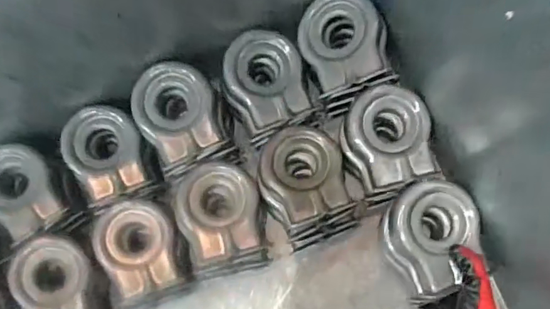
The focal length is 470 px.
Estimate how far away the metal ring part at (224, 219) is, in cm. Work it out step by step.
Edges: (205, 163), (235, 270)
Actual size ≈ 13.7 cm
Size in pixels = √((235 - 205)² + (270 - 163)²) = 111 px
Depth = focal length × actual size / size in pixels = 470 × 13.7 / 111 = 58.0 cm
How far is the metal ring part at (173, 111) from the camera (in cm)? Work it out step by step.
Edges: (152, 65), (204, 157)
Actual size ≈ 12.9 cm
Size in pixels = √((204 - 152)² + (157 - 65)²) = 106 px
Depth = focal length × actual size / size in pixels = 470 × 12.9 / 106 = 57.2 cm
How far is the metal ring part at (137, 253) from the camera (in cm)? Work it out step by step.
Edges: (112, 204), (156, 297)
Actual size ≈ 12.9 cm
Size in pixels = √((156 - 112)² + (297 - 204)²) = 103 px
Depth = focal length × actual size / size in pixels = 470 × 12.9 / 103 = 58.9 cm
